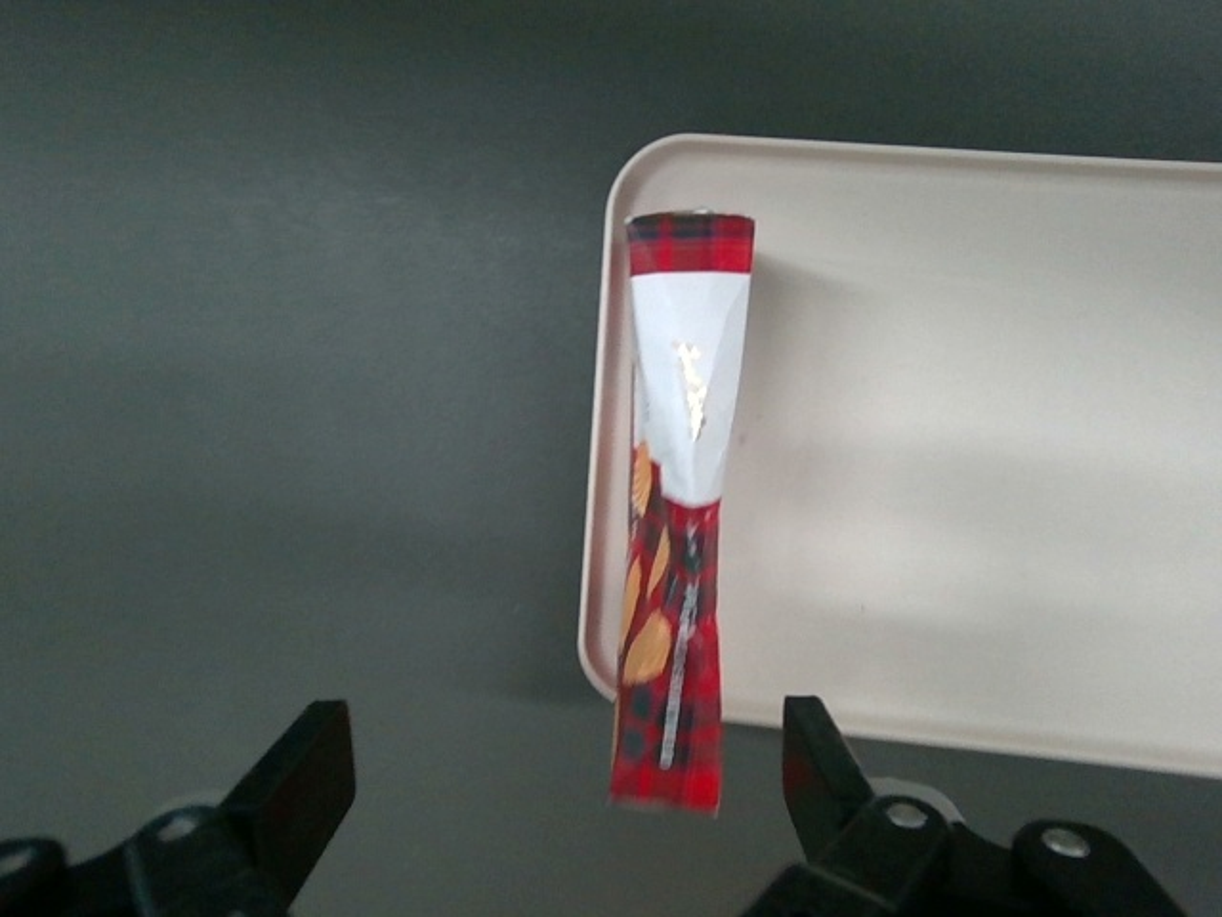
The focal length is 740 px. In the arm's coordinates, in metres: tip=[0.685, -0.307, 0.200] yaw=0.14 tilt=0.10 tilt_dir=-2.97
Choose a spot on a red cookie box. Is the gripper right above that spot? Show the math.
Red cookie box: pixel (676, 518)
Where the gripper would land: (628, 511)
Error right in the image ≈ 0.024 m
Error up in the image ≈ 0.022 m
Image right, in the arm's axes = (cos(yaw), sin(yaw)) = (cos(0.14), sin(0.14)) = (0.990, 0.140)
Image up, in the arm's axes = (-sin(yaw), cos(yaw)) = (-0.140, 0.990)
Move = error right · image right + error up · image up = 0.024 · (0.990, 0.140) + 0.022 · (-0.140, 0.990) = (0.021, 0.025) m
Target = tip + move = (0.685, -0.307) + (0.021, 0.025) = (0.706, -0.282) m
Length of the move = √(0.021² + 0.025²) = 0.033 m
Lined up (within 0.02 m)? 0.033 ≥ 0.02, so no
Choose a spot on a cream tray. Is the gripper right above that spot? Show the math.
Cream tray: pixel (953, 438)
Where the gripper would land: (628, 511)
Error right in the image ≈ 0.146 m
Error up in the image ≈ 0.035 m
Image right, in the arm's axes = (cos(yaw), sin(yaw)) = (cos(0.14), sin(0.14)) = (0.990, 0.140)
Image up, in the arm's axes = (-sin(yaw), cos(yaw)) = (-0.140, 0.990)
Move = error right · image right + error up · image up = 0.146 · (0.990, 0.140) + 0.035 · (-0.140, 0.990) = (0.140, 0.055) m
Target = tip + move = (0.685, -0.307) + (0.140, 0.055) = (0.825, -0.252) m
Length of the move = √(0.140² + 0.055²) = 0.150 m
Lined up (within 0.02 m)? 0.150 ≥ 0.02, so no
